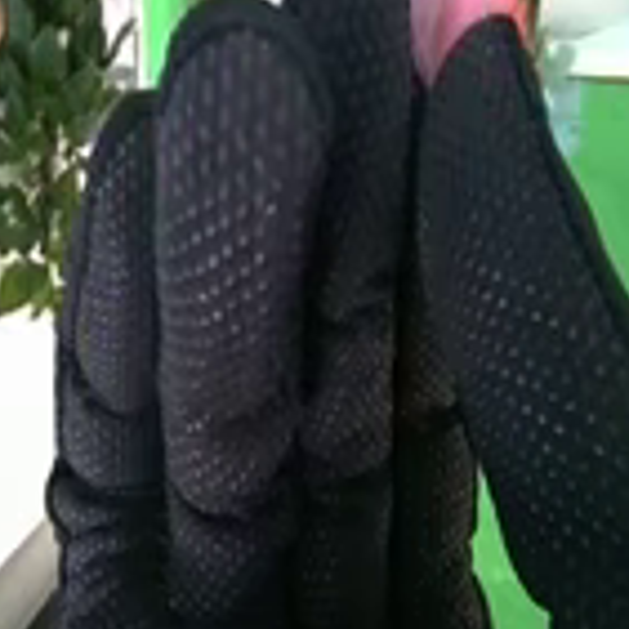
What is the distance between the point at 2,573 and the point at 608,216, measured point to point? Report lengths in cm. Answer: About 319 cm
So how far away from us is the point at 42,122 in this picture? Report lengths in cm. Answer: About 247 cm
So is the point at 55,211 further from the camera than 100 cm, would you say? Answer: Yes
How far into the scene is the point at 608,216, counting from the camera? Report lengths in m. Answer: About 1.14 m
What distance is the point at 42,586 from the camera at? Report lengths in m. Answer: About 3.20 m
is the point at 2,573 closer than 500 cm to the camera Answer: Yes
